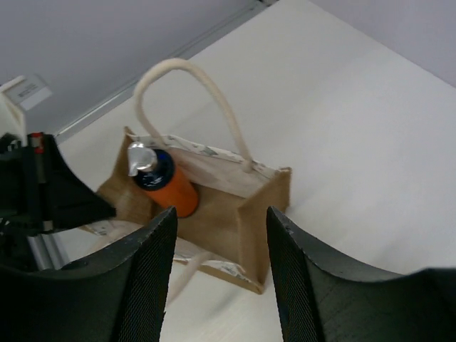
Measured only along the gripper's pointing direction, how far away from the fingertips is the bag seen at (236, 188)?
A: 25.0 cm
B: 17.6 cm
B
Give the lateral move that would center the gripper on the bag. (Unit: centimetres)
1.8 cm right
